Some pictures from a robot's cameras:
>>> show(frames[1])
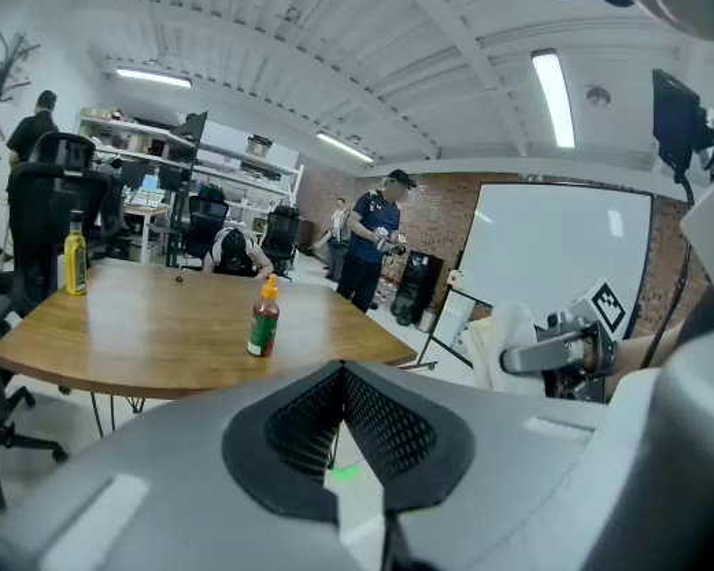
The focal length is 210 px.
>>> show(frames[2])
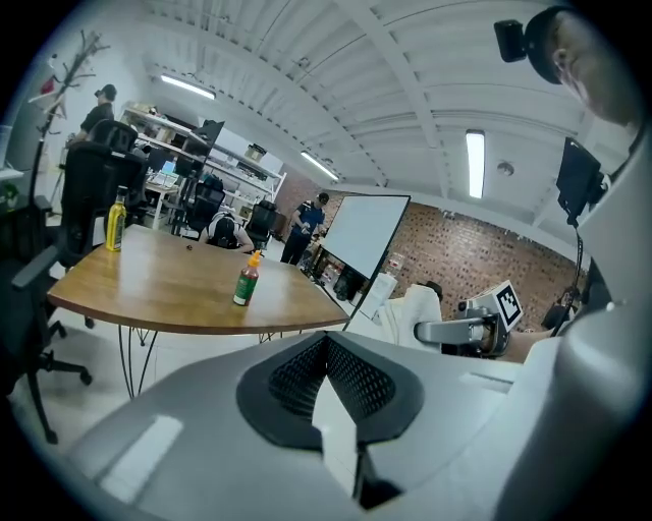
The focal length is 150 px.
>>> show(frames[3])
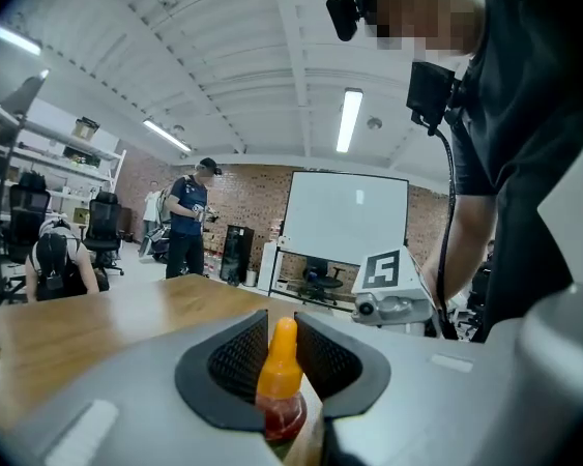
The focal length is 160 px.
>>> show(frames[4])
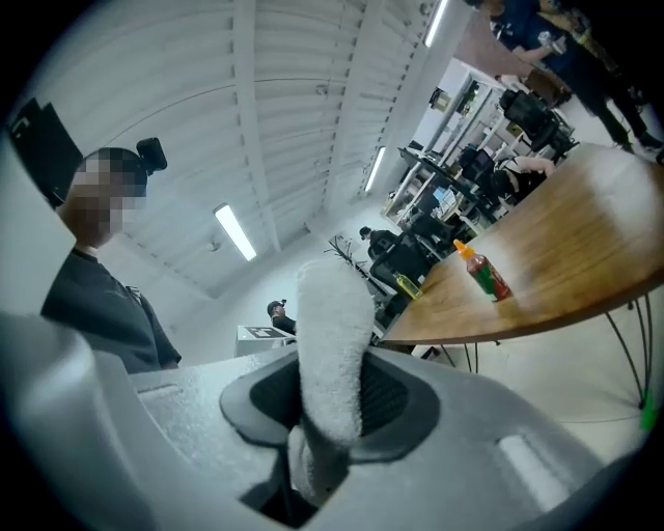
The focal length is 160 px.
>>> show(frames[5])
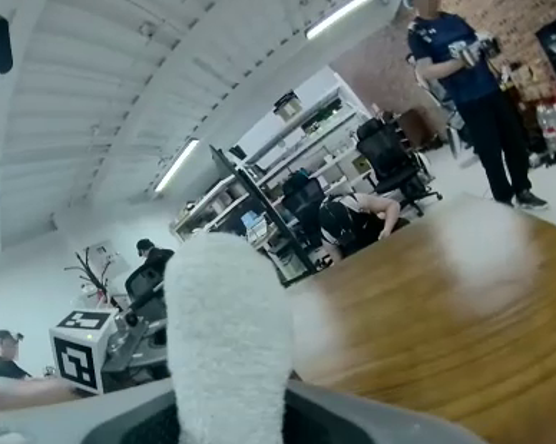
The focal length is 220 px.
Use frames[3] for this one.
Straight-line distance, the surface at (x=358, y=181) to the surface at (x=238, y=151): 2.93 m.
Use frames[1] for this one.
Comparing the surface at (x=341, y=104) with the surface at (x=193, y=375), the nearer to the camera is the surface at (x=193, y=375).
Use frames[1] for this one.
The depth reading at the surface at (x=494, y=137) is 2.27 m.
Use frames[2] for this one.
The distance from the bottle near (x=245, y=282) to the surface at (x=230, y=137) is 4.98 m.
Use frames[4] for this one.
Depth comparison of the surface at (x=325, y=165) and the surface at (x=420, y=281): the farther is the surface at (x=325, y=165).
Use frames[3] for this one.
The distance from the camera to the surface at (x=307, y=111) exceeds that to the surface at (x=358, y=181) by 0.44 m.
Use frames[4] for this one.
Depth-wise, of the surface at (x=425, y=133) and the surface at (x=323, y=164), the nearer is the surface at (x=323, y=164).
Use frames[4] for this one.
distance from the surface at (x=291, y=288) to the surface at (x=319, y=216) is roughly 1.94 m
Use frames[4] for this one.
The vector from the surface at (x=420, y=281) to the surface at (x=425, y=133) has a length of 4.49 m.
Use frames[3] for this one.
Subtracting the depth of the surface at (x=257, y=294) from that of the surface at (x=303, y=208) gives 1.07 m.
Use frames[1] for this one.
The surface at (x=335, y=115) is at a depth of 2.87 m.
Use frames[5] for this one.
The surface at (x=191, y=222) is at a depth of 4.24 m.
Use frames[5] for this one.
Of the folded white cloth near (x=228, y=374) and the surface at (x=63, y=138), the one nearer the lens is the folded white cloth near (x=228, y=374).
